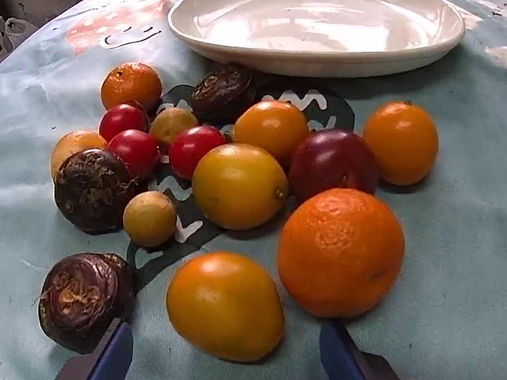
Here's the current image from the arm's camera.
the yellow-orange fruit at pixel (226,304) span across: 4.3 cm
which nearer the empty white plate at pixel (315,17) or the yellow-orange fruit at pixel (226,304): The yellow-orange fruit
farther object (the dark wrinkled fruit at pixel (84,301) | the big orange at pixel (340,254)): The dark wrinkled fruit
